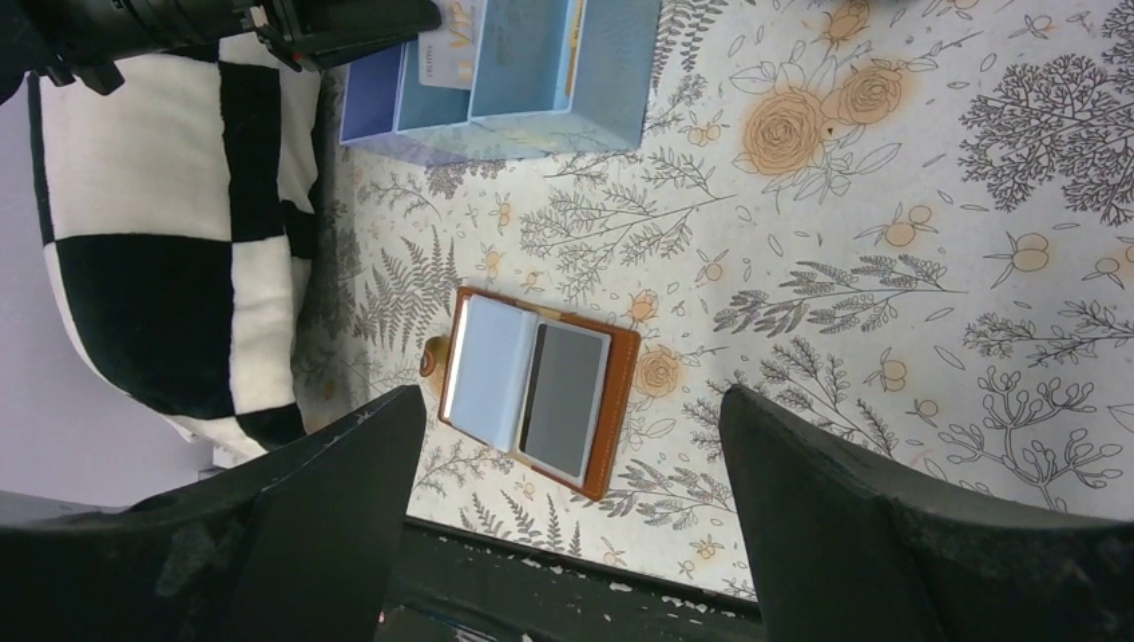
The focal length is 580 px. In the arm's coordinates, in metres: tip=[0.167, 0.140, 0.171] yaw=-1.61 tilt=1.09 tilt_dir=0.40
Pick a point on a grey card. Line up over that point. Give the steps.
Grey card: at (562, 399)
Where the gripper would land: (794, 380)
Offset right in the image ≈ -0.139 m
Offset up in the image ≈ -0.013 m
Image right, in the arm's axes = (cos(yaw), sin(yaw)) = (cos(-1.61), sin(-1.61)) = (-0.039, -0.999)
Image up, in the arm's axes = (-sin(yaw), cos(yaw)) = (0.999, -0.039)
Move = offset right × image right + offset up × image up = -0.139 × (-0.039, -0.999) + (-0.013) × (0.999, -0.039) = (-0.008, 0.139) m
Goal = tip + move = (0.167, 0.140) + (-0.008, 0.139) = (0.159, 0.279) m
Distance to move = √((-0.008)² + 0.139²) = 0.139 m
Already lined up (within 0.02 m)? 0.139 ≥ 0.02, so no
